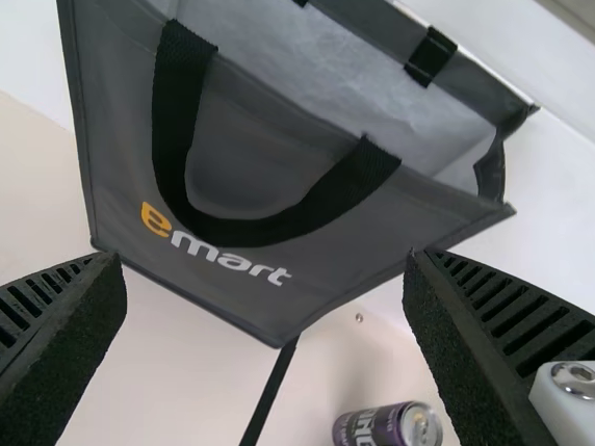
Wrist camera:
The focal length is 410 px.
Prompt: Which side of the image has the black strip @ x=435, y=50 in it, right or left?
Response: Right.

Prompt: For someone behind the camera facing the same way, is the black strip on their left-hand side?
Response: No.

